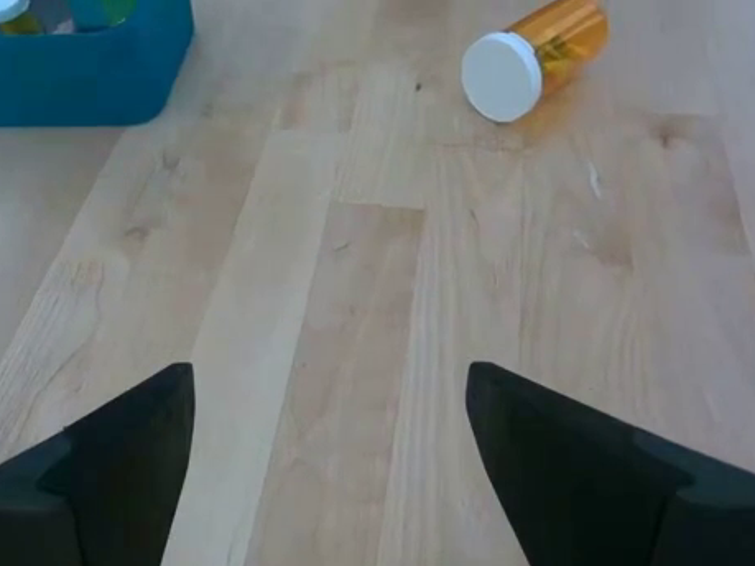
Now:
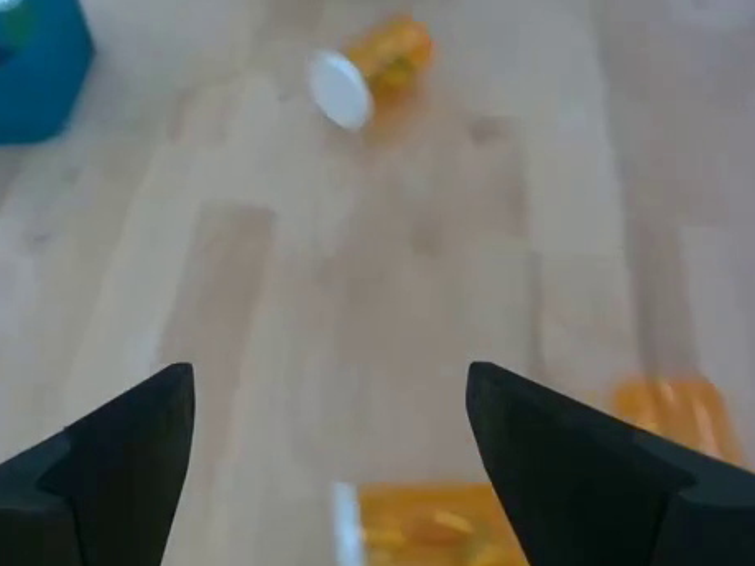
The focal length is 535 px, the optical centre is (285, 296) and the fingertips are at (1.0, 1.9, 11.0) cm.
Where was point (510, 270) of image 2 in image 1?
[731, 293]
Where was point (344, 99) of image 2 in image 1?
[505, 86]
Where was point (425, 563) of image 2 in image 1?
out of view
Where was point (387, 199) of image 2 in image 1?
[559, 204]
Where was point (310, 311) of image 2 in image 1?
[479, 331]
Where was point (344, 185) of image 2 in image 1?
[503, 185]
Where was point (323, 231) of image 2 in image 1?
[483, 237]
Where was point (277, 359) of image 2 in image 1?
[444, 385]
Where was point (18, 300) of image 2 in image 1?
[111, 303]
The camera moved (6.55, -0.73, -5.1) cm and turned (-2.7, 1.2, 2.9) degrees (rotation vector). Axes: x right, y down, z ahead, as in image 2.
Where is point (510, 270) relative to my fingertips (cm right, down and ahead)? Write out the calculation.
Match in image 1: (731, 293)
Lens distortion: small
Corrected for the turn = (731, 293) rotated by (2.7, -1.2, -2.9) degrees = (712, 246)
Parallax in x = 712 − 510 = 202 px
Pixels from centre = 712 − 285 = 427 px
Depth = (focal length × move right − pixels from centre × move ahead) ÷ parallax = (535 × 6.55 − 427 × (-5.1)) ÷ 202 = (3504.25 − (-2177.7)) ÷ 202 = 5681.95 ÷ 202 = 28.1 cm
Right of the camera = (x − centre x) × depth ÷ focal length = (510 − 285) × 28.1 ÷ 535 = 11.8 cm
Down from the camera = (y − centre y) × depth ÷ focal length = (270 − 296) × 28.1 ÷ 535 = -1.4 cm
Offset = (right, down, depth) − fingertips = (11.8, -1.4, 28.1) − (1.0, 1.9, 11.0) = (10.8, -3.3, 17.1) cm
Between the fingers? no
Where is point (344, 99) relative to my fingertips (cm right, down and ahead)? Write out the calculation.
Match in image 1: (505, 86)
Lens distortion: small
Corrected for the turn = (505, 86) rotated by (2.7, -1.2, -2.9) degrees = (485, 47)
Parallax in x = 485 − 344 = 141 px
Pixels from centre = 485 − 285 = 200 px
Depth = (focal length × move right − pixels from centre × move ahead) ÷ parallax = (535 × 6.55 − 200 × (-5.1)) ÷ 141 = (3504.25 − (-1020)) ÷ 141 = 4524.25 ÷ 141 = 32.1 cm
Right of the camera = (x − centre x) × depth ÷ focal length = (344 − 285) × 32.1 ÷ 535 = 3.5 cm
Down from the camera = (y − centre y) × depth ÷ focal length = (99 − 296) × 32.1 ÷ 535 = -11.8 cm
Offset = (right, down, depth) − fingertips = (3.5, -11.8, 32.1) − (1.0, 1.9, 11.0) = (2.5, -13.7, 21.1) cm
Between the fingers? no
